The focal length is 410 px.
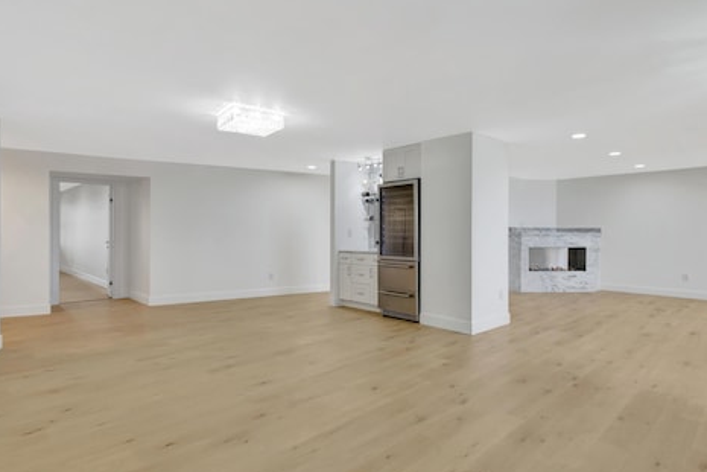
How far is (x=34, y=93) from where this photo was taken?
12.8 ft

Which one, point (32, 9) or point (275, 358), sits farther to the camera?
point (275, 358)

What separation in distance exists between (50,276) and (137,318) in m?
2.17

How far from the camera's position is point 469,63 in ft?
8.97

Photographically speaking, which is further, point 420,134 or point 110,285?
point 110,285

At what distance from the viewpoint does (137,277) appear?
26.2ft

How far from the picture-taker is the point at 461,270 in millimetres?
4810

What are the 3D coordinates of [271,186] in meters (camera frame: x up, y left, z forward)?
(0.98, 1.55, 8.42)

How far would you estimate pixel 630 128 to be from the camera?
4.29m

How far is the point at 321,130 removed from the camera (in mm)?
4819

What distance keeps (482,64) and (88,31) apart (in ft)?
7.89

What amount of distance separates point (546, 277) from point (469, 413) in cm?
624

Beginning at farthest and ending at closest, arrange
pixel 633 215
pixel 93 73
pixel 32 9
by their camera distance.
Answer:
1. pixel 633 215
2. pixel 93 73
3. pixel 32 9

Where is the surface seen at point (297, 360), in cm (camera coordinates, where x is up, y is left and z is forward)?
(-119, 51, 407)

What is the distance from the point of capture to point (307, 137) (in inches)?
207

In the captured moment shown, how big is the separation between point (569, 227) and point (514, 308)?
142 inches

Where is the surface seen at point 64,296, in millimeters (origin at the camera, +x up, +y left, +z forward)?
(-1151, 5428, 8692)

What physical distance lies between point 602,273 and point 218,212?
7.93m

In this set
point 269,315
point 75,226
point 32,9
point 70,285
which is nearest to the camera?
point 32,9

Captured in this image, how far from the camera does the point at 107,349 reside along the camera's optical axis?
185 inches

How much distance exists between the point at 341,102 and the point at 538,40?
1.87 meters

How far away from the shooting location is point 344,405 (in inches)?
116

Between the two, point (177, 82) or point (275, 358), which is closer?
point (177, 82)
